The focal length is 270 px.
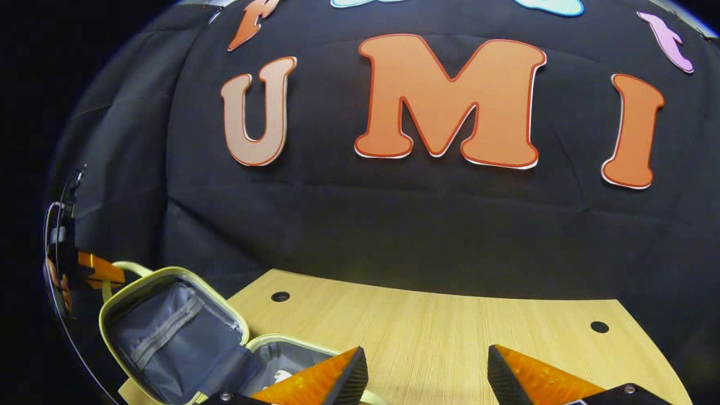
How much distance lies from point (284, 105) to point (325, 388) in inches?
23.36

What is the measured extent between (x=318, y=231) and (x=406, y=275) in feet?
0.81

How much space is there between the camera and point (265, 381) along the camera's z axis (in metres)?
0.33

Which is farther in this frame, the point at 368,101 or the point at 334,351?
the point at 368,101

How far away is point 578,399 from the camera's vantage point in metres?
0.04

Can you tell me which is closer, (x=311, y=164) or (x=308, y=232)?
(x=311, y=164)

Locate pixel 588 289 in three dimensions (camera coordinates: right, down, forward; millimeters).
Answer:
(564, 233, 430)

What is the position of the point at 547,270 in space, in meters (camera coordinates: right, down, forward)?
(0.423, 0.166, 0.461)

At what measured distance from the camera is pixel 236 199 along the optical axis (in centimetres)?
68.5

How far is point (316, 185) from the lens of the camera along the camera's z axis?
1.919 ft

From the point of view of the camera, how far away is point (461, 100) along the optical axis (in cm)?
41.2

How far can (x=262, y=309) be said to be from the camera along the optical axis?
56.7 centimetres

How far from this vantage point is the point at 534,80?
0.35m

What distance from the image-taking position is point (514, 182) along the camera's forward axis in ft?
1.41

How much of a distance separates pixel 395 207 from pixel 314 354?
0.36 meters

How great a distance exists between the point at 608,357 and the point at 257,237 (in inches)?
37.22

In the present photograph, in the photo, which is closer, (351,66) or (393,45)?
(393,45)
